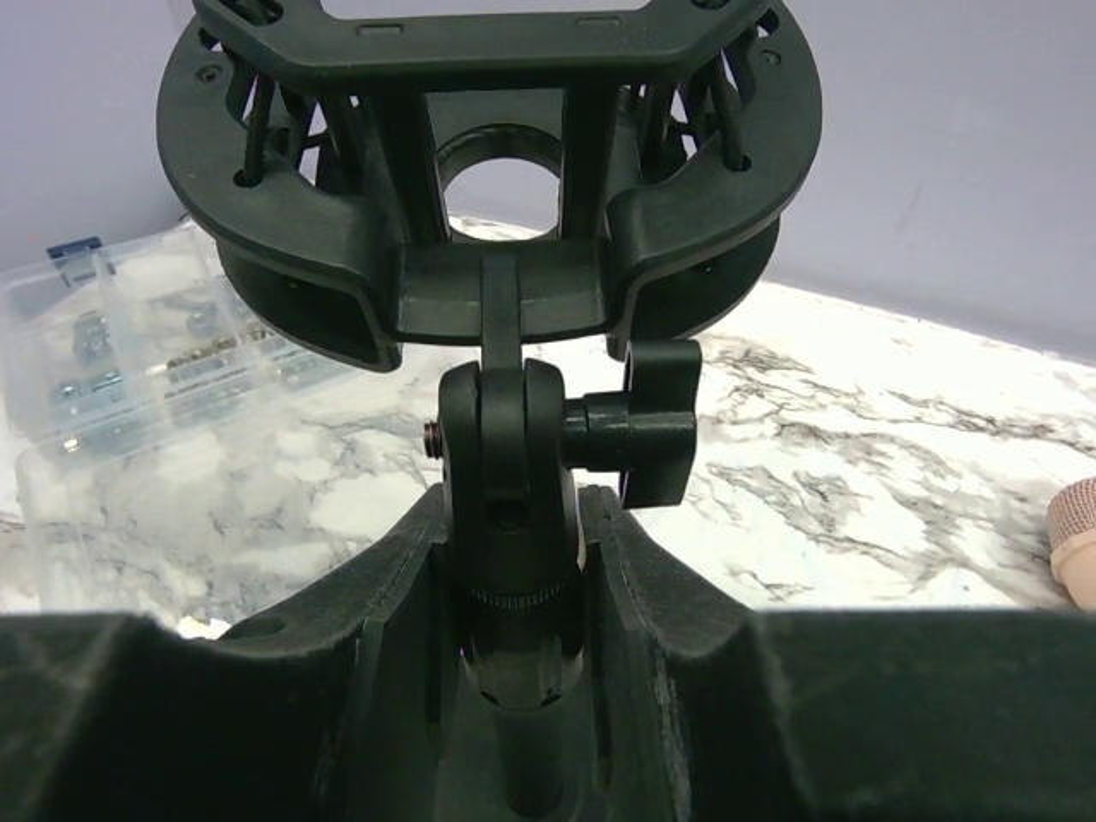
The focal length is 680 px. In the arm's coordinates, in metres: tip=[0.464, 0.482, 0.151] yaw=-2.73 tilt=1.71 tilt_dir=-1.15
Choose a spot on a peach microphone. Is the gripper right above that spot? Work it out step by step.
Peach microphone: pixel (1071, 514)
Going straight down, the gripper lands at: (525, 503)
Error right in the image ~ 0.218 m
Error up in the image ~ 0.074 m
Image right, in the arm's axes = (cos(yaw), sin(yaw)) = (cos(-2.73), sin(-2.73)) = (-0.916, -0.400)
Image up, in the arm's axes = (-sin(yaw), cos(yaw)) = (0.400, -0.916)
Move = error right * image right + error up * image up = 0.218 * (-0.916, -0.400) + 0.074 * (0.400, -0.916) = (-0.170, -0.155) m
Target = tip + move = (0.464, 0.482) + (-0.170, -0.155) = (0.294, 0.327) m
Distance to move = sqrt((-0.170)**2 + (-0.155)**2) = 0.230 m
Lined up (within 0.02 m)? 0.230 >= 0.02, so no
